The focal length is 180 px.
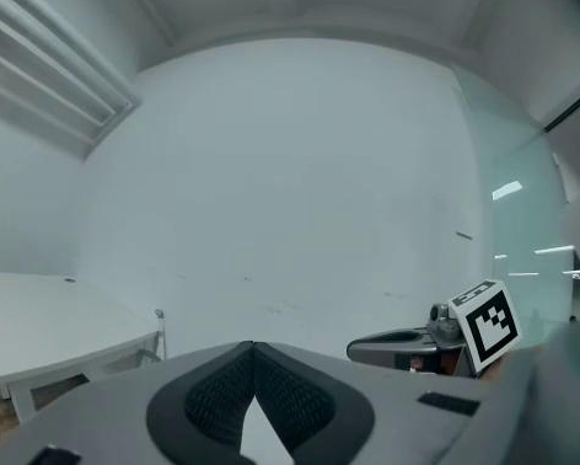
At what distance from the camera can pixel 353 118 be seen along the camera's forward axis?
0.75 meters

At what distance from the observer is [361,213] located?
0.66 meters

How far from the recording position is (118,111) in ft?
3.18

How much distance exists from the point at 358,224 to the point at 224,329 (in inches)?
24.11

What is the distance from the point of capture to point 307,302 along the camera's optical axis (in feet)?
1.98

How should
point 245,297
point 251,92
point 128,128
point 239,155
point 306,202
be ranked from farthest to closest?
1. point 128,128
2. point 251,92
3. point 239,155
4. point 306,202
5. point 245,297

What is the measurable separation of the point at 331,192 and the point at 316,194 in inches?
2.14

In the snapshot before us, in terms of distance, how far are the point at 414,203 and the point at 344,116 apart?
1.495 feet

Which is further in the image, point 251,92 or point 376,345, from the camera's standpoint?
point 251,92

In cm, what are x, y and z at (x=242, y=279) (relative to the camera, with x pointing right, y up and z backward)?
(-16.7, -16.9, -63.2)

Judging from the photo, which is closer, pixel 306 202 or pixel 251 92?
pixel 306 202

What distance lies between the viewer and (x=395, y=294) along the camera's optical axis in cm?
59.4

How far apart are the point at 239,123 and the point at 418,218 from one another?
0.84 meters

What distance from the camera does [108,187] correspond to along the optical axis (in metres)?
0.81

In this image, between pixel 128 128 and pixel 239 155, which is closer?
pixel 239 155

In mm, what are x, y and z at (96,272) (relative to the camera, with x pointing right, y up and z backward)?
(-1085, -206, -690)

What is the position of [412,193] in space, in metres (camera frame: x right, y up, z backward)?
(0.464, 0.151, -0.663)

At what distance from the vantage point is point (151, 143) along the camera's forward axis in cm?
83.7

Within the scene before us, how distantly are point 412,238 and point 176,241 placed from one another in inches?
35.97

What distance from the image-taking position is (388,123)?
28.82 inches

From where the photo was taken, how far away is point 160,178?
0.77m

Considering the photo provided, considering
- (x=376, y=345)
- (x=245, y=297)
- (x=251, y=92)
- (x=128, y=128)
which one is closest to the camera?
(x=376, y=345)

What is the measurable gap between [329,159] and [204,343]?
0.86m
